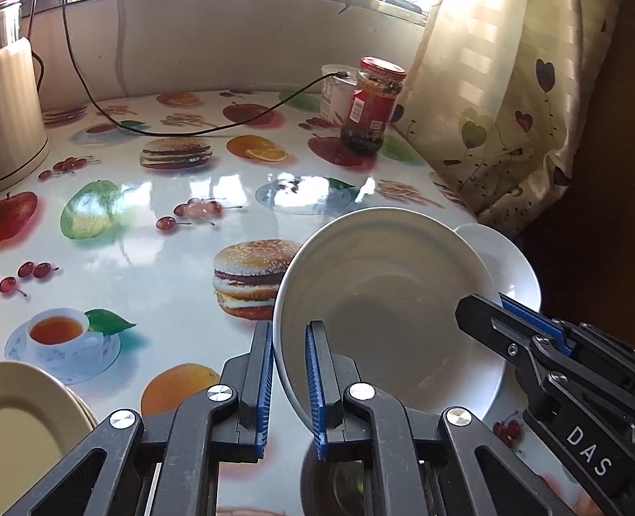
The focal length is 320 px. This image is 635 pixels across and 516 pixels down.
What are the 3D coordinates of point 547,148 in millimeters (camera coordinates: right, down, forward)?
(493, -221, 507)

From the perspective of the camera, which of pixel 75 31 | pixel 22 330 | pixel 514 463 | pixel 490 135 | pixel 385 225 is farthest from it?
pixel 490 135

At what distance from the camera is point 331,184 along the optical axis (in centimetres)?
37.3

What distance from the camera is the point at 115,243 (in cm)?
24.5

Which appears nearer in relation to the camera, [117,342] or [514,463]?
[514,463]

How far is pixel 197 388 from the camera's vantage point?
7.51 inches

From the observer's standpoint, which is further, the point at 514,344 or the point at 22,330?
the point at 22,330

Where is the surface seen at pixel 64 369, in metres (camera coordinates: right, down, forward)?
(-0.181, 0.084, 0.164)

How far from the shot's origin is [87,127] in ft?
1.16

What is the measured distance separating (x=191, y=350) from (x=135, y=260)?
99 mm

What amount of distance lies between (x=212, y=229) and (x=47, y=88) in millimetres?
462

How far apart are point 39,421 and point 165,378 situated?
3.87 inches

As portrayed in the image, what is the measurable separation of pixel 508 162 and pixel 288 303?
626mm

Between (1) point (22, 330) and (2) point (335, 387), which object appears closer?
(2) point (335, 387)

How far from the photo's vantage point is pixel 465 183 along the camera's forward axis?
1.817 feet

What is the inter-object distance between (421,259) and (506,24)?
51.1 cm

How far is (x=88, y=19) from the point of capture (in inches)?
11.76

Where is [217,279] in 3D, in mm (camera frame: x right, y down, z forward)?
(-82, 18, 252)

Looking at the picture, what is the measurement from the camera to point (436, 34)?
0.44 metres

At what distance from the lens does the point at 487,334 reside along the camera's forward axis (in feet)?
0.40

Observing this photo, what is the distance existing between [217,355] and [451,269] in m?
0.16

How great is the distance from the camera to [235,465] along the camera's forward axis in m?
0.16

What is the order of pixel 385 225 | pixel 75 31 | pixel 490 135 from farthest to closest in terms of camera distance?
1. pixel 490 135
2. pixel 75 31
3. pixel 385 225
